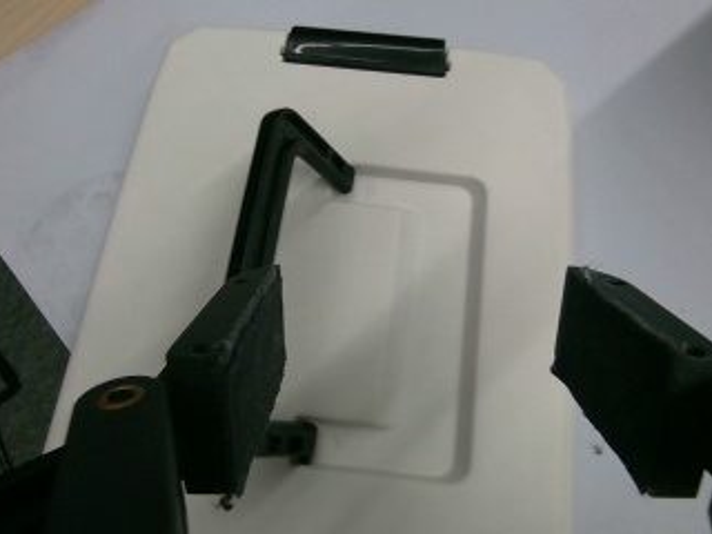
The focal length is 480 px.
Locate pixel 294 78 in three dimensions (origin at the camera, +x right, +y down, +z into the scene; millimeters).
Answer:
(-25, -79, 204)

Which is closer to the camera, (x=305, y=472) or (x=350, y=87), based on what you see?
(x=305, y=472)

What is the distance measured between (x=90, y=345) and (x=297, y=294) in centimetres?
7.6

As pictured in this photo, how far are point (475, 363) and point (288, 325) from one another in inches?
2.68

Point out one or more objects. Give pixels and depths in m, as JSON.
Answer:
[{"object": "black handle", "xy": [265, 201], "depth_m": 0.149}, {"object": "lid", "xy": [488, 134], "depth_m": 0.191}, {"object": "black clip", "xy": [368, 52], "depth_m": 0.204}]

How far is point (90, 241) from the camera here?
0.218 meters

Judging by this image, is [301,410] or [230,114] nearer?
[301,410]

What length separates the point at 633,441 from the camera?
78mm

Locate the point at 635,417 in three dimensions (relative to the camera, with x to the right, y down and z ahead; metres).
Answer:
(0.046, 0.025, 0.077)

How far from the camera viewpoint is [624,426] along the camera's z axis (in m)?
0.080

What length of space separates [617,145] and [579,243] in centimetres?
5.2

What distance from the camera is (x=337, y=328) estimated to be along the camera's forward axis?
6.87 inches

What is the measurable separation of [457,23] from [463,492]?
0.696 feet

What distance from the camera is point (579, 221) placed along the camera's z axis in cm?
20.6

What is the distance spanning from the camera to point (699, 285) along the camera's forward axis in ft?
0.644

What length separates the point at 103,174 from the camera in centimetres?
22.6

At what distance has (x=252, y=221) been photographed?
14.3cm
